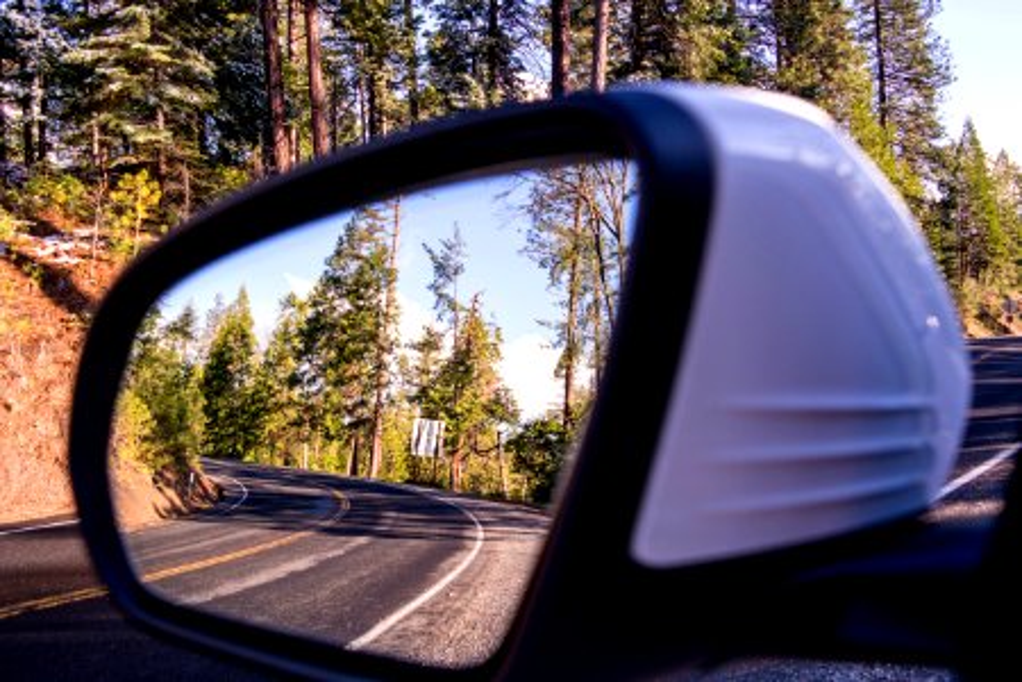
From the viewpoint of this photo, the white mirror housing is 33.2 cm away.
